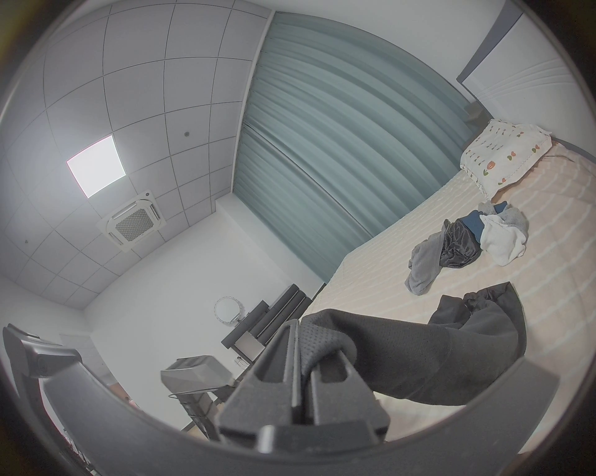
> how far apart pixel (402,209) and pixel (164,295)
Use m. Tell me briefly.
Around 3.92 meters.
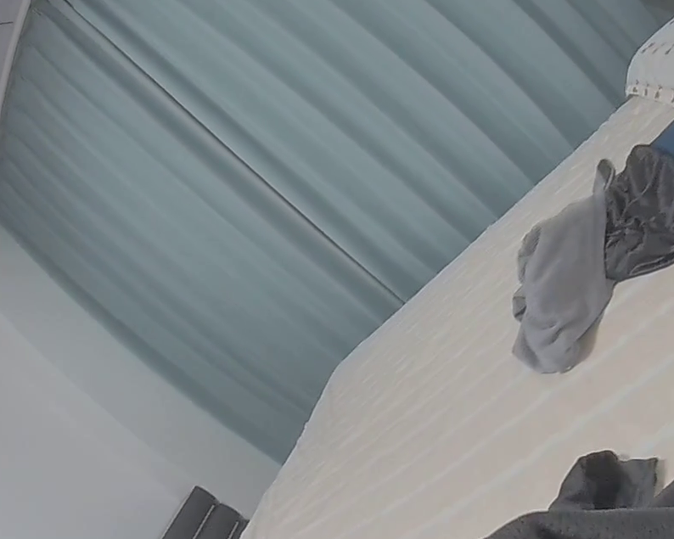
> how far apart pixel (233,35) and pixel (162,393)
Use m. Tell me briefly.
Around 2.13 meters.
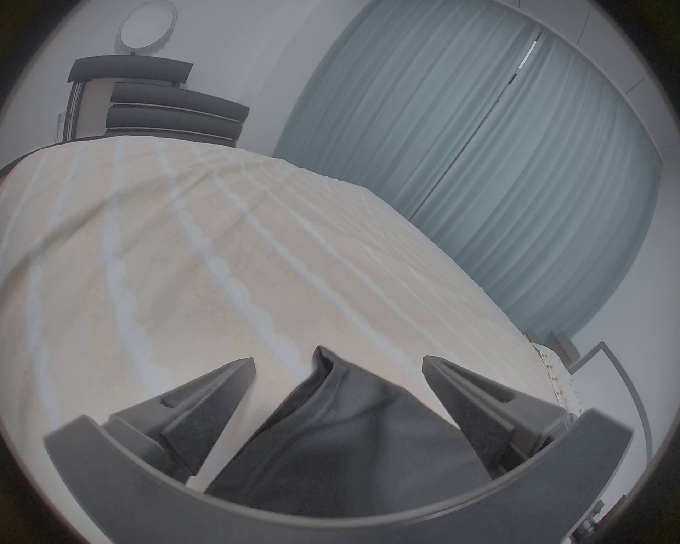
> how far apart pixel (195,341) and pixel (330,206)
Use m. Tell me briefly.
Around 0.37 meters.
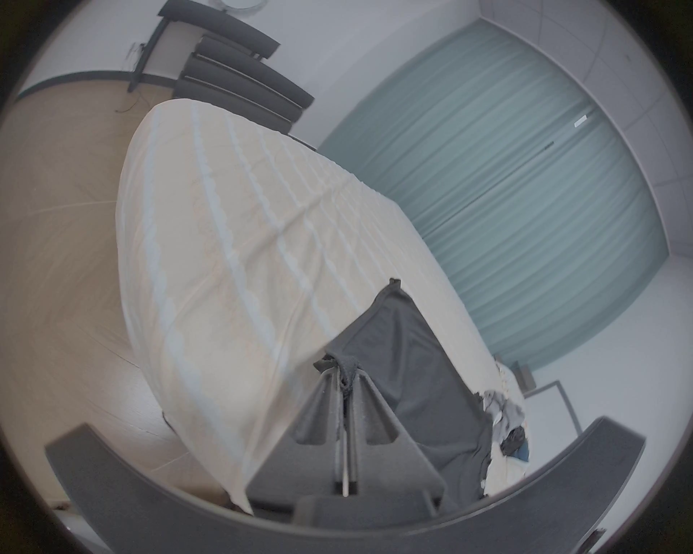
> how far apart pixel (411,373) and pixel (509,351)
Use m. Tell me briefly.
Around 1.90 meters.
